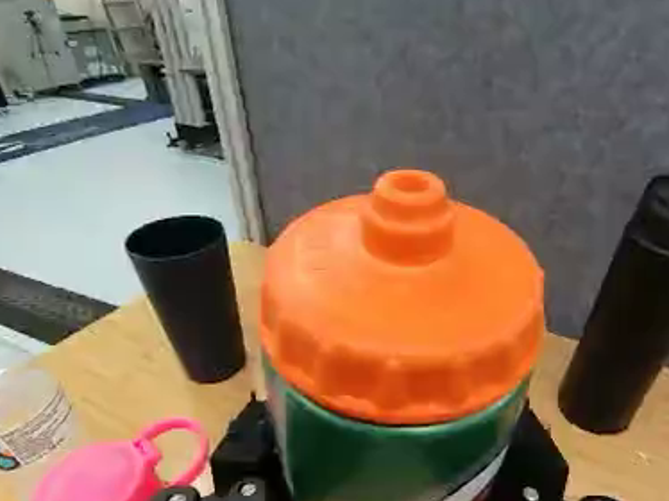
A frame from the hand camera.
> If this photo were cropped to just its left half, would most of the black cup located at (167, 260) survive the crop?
Yes
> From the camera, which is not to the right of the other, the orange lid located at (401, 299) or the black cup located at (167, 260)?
The black cup
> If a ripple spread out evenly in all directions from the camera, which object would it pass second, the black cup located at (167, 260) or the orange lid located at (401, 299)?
The black cup
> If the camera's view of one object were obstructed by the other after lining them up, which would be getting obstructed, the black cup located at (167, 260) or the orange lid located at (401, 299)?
The black cup
